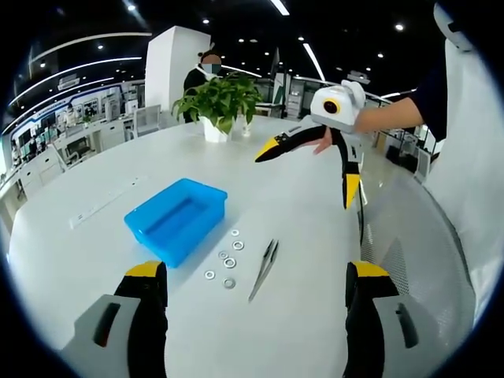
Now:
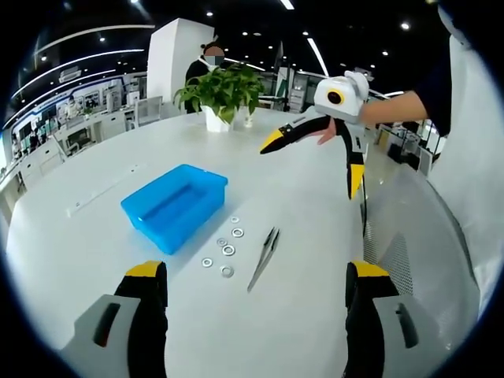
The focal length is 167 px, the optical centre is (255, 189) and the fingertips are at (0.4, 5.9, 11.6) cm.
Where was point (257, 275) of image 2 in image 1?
[258, 286]
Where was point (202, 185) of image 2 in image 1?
[203, 199]
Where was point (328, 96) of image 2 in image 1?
[324, 106]
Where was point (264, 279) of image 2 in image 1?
[265, 290]
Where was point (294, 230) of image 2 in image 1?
[293, 241]
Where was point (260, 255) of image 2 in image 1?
[260, 267]
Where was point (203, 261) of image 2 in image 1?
[206, 274]
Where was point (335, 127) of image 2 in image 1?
[331, 137]
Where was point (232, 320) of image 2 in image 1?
[235, 328]
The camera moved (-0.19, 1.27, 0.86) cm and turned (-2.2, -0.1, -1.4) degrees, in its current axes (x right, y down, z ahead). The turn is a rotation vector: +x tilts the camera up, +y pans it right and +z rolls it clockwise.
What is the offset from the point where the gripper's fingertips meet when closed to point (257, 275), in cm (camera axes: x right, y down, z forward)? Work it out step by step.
Same point in image 1: (258, 286)
Lens distortion: too large to triangulate
Estimated depth ≈ 20.3 cm
Right of the camera ≈ 0.3 cm
Down from the camera ≈ 11.5 cm
Offset = (right, down, depth) - fingertips = (0.3, 11.5, 20.3) - (0.4, 5.9, 11.6) = (-0.1, 5.6, 8.7) cm
Between the fingers? no
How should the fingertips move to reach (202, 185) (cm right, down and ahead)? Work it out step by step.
Same point in image 1: (203, 199)
Lens distortion: small
Corrected for the turn = (203, 199) rotated by (2.2, 0.1, 1.4) degrees = (203, 191)
Parallax in y = 191 - 185 = 6 px, too small to triangulate
Estimated depth ≈ 32.8 cm
Right of the camera ≈ -10.7 cm
Down from the camera ≈ -0.9 cm
Offset = (right, down, depth) - fingertips = (-10.7, -0.9, 32.8) - (0.4, 5.9, 11.6) = (-11.1, -6.8, 21.2) cm
Between the fingers? no
